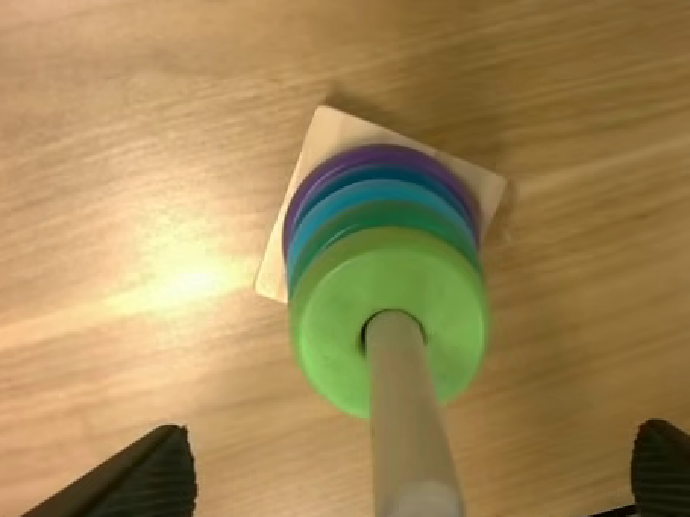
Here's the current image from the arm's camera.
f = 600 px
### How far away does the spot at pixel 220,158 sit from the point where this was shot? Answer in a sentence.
It's 25.8 centimetres away.

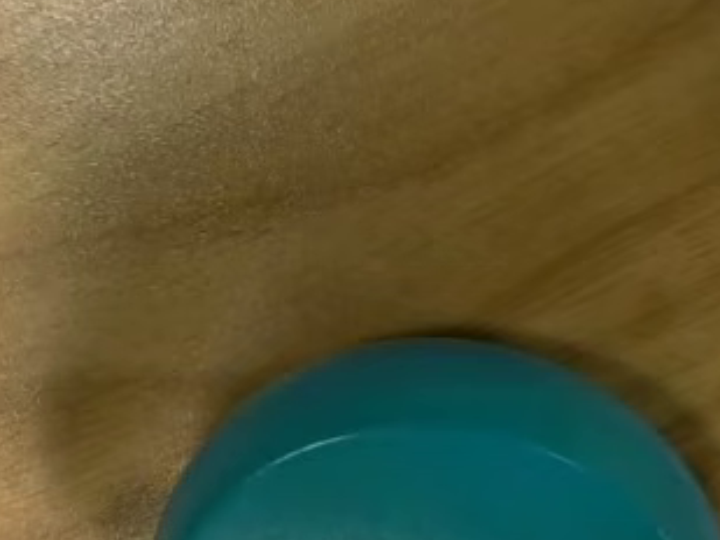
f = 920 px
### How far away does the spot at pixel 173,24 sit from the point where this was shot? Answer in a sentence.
It's 9.3 centimetres away.

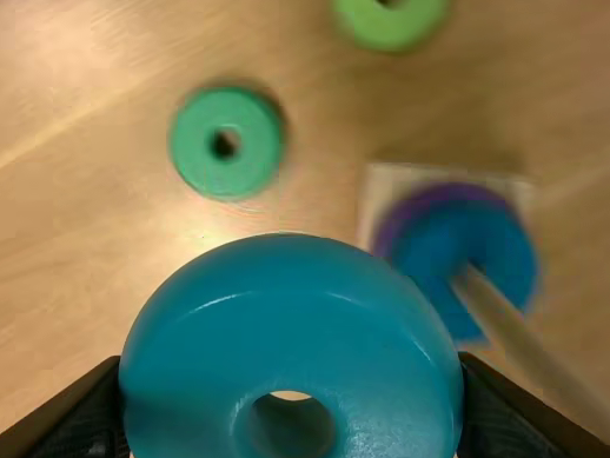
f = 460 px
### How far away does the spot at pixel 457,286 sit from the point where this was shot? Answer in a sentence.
It's 19.9 centimetres away.

